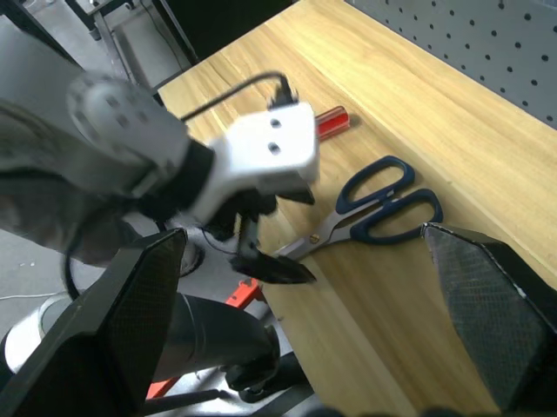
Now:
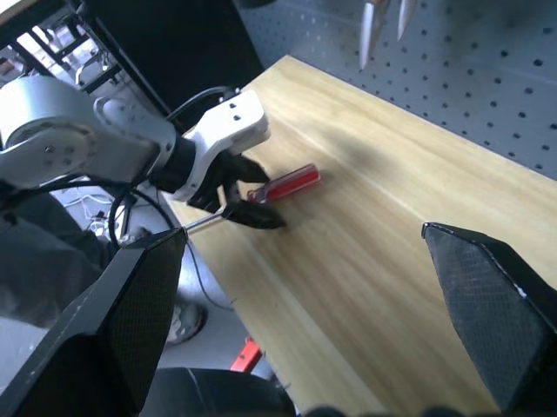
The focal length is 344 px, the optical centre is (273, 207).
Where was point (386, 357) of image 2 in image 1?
[382, 305]
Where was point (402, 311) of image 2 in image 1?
[405, 263]
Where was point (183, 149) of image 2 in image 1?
moved
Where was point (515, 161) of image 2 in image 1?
[552, 127]
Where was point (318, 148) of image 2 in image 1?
[341, 91]
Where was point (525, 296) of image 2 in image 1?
on the gripper
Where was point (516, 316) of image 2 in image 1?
on the gripper
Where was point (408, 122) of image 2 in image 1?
[442, 74]
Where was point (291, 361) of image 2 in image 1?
[286, 298]
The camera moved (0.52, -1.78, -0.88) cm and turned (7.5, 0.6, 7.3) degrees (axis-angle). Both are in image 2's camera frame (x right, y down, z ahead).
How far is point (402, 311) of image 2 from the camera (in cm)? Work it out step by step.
Match in image 1: (405, 263)
Lens distortion: small
Corrected for the turn = (405, 263) rotated by (-7.5, -0.6, -7.3) degrees = (413, 292)
Shift in y = 292 - 311 = -19 px
Pixels from centre = 292 - 207 = 85 px
Depth = (focal length * move down - pixels from centre * move ahead) / shift = (344 * (-1.78) - 85 * (-0.88)) / (-19) = (-612.32 - (-74.8)) / (-19) = -537.52 / (-19) = 28.3 cm
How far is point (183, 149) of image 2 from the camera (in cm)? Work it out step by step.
Match in image 1: it moved, so can't triangulate
Depth by eye ≈ 29.5 cm
